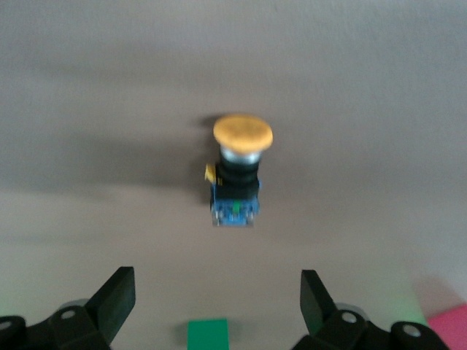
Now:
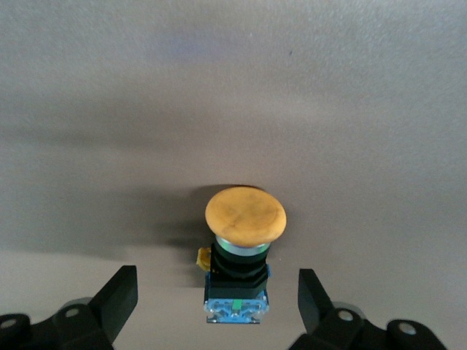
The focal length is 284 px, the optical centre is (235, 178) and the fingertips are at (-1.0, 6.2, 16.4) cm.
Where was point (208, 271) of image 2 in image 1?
[213, 181]
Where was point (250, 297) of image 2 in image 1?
[246, 198]
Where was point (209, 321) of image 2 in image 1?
[214, 225]
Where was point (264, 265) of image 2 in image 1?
[256, 177]
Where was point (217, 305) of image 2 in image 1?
[221, 208]
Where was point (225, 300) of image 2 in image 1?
[227, 201]
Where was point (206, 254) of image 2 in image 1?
[211, 168]
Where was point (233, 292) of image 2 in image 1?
[233, 195]
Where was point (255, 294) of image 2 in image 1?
[250, 196]
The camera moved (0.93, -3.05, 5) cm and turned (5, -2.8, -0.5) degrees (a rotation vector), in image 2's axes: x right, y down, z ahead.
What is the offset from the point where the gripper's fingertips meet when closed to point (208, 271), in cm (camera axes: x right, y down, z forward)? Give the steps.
Match in image 1: (213, 181)
Lens distortion: small
With the camera's turn undone = (213, 181) rotated by (-5, 2.8, 0.5) degrees = (227, 206)
Parallax in y = 206 - 271 = -65 px
Pixels from centre = 206 - 178 = 28 px
Depth = (focal length × move down - pixels from centre × move ahead) / parallax = (284 × (-3.05) - 28 × 5) / (-65) = (-866.2 - 140) / (-65) = -1006.2 / (-65) = 15.5 cm
Right of the camera = (x - centre x) × depth / focal length = (208 - 235) × 15.5 / 284 = -1.5 cm
Down from the camera = (y - centre y) × depth / focal length = (271 - 178) × 15.5 / 284 = 5.1 cm
From the fingertips = (right, down, depth) - fingertips = (-1.5, 5.1, 15.5) - (-1.0, 6.2, 16.4) = (-0.5, -1.1, -0.9) cm
Would the fingertips close on that exact spot? maybe
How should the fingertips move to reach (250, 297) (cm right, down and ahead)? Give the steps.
Match in image 1: (246, 198)
Lens distortion: small
With the camera's turn undone = (246, 198) rotated by (-5, 2.8, 0.5) degrees = (260, 223)
Parallax in y = 223 - 297 = -74 px
Pixels from centre = 223 - 178 = 45 px
Depth = (focal length × move down - pixels from centre × move ahead) / parallax = (284 × (-3.05) - 45 × 5) / (-74) = (-866.2 - 225) / (-74) = -1091.2 / (-74) = 14.7 cm
Right of the camera = (x - centre x) × depth / focal length = (250 - 235) × 14.7 / 284 = 0.8 cm
Down from the camera = (y - centre y) × depth / focal length = (297 - 178) × 14.7 / 284 = 6.2 cm
From the fingertips = (right, down, depth) - fingertips = (0.8, 6.2, 14.7) - (-1.0, 6.2, 16.4) = (1.8, 0.0, -1.7) cm
Would the fingertips close on that exact spot? yes
